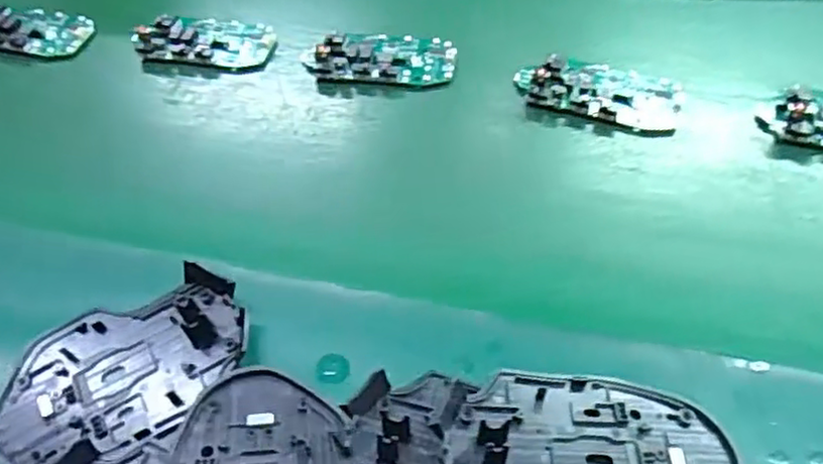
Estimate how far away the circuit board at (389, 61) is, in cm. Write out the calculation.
Edges: (303, 53), (456, 65)
True span ~ 9.8 cm
Span in pixels = sqrt((456 - 303)**2 + (65 - 53)**2) = 153 px
Focal length ~ 680 px
Distance = focal length * true span / span in pixels = 680 * 9.8 / 153 = 43.6 cm
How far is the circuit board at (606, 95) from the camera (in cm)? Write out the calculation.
Edges: (515, 73), (678, 112)
True span ~ 10.0 cm
Span in pixels = sqrt((678 - 515)**2 + (112 - 73)**2) = 168 px
Distance = focal length * true span / span in pixels = 680 * 10.0 / 168 = 40.5 cm
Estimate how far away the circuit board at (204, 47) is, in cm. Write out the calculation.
Edges: (132, 33), (274, 50)
True span ~ 9.6 cm
Span in pixels = sqrt((274 - 132)**2 + (50 - 33)**2) = 143 px
Distance = focal length * true span / span in pixels = 680 * 9.6 / 143 = 45.7 cm
